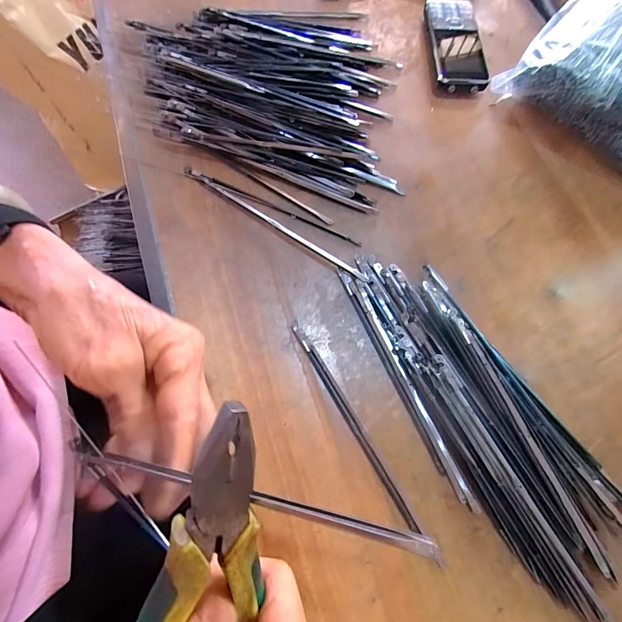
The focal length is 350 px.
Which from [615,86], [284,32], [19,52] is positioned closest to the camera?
[615,86]

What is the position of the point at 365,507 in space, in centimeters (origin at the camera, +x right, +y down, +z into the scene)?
(3.7, 13.2, 23.2)

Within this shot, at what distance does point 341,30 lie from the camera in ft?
1.217

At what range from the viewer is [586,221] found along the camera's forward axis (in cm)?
30.8

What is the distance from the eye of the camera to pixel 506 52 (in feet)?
1.259

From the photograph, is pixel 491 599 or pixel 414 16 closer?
pixel 491 599

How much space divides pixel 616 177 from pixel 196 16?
45.0cm

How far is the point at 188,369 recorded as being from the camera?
0.613 feet

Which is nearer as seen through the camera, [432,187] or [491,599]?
[491,599]

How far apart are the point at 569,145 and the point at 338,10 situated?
0.286m

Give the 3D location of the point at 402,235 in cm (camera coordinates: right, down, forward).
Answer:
(8.0, -6.7, 30.2)

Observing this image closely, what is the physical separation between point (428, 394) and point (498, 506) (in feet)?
0.270

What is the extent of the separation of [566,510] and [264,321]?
245 mm

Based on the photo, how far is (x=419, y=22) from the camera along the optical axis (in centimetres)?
38.3

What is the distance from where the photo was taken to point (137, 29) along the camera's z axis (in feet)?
1.138

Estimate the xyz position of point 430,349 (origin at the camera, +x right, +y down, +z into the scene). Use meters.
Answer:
(0.089, 0.028, 0.256)

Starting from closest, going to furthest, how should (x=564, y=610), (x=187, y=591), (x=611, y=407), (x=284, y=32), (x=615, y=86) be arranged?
1. (x=187, y=591)
2. (x=564, y=610)
3. (x=611, y=407)
4. (x=615, y=86)
5. (x=284, y=32)

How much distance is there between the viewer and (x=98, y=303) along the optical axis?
179 millimetres

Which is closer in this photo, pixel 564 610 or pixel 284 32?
pixel 564 610

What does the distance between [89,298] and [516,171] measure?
1.196 feet

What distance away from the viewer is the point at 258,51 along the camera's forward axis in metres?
0.342

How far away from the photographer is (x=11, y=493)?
0.233 metres

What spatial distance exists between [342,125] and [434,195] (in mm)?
109
